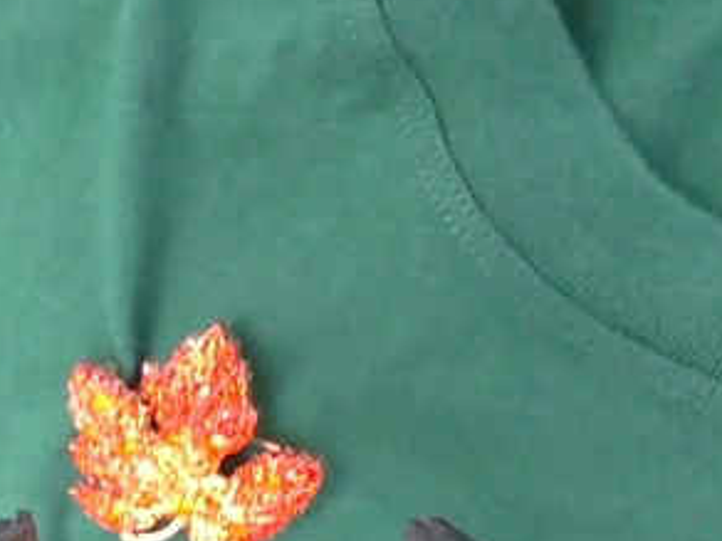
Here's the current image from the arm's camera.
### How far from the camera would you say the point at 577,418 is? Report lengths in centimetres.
16.6

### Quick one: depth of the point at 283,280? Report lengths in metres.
0.176

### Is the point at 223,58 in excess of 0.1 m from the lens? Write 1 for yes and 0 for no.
1

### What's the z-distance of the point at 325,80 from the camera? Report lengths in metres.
0.170

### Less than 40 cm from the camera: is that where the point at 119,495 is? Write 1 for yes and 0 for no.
1

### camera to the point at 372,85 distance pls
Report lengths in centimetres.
16.7

